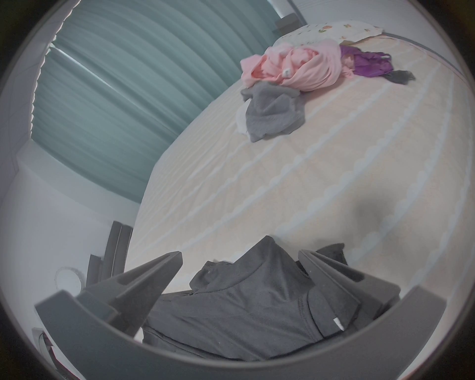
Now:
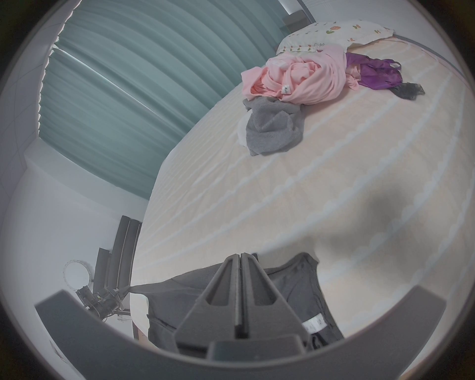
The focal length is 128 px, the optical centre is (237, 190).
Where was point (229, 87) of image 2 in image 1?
[223, 89]
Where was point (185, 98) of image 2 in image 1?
[179, 100]
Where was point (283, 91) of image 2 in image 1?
[283, 75]
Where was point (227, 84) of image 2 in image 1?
[221, 86]
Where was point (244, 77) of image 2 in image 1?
[243, 64]
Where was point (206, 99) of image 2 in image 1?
[200, 101]
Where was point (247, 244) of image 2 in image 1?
[256, 232]
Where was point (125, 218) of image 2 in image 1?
[117, 223]
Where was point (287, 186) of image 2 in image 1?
[295, 165]
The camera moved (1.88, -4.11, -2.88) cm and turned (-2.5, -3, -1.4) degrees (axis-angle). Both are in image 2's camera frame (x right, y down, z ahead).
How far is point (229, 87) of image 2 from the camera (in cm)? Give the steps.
In image 1: (223, 89)
Lens distortion: too large to triangulate
Depth ≈ 109.8 cm
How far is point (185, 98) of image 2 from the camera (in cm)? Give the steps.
In image 1: (179, 100)
Lens distortion: too large to triangulate
Depth ≈ 110.4 cm
